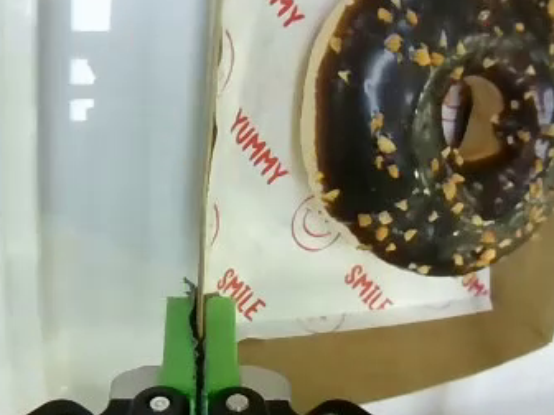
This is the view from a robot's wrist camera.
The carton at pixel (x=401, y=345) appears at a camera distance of 199mm.
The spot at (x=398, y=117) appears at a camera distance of 154mm.
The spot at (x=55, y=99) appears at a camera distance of 154mm.
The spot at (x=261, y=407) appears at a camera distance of 106mm.
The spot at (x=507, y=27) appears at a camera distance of 147mm.
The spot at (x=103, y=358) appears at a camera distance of 180mm.
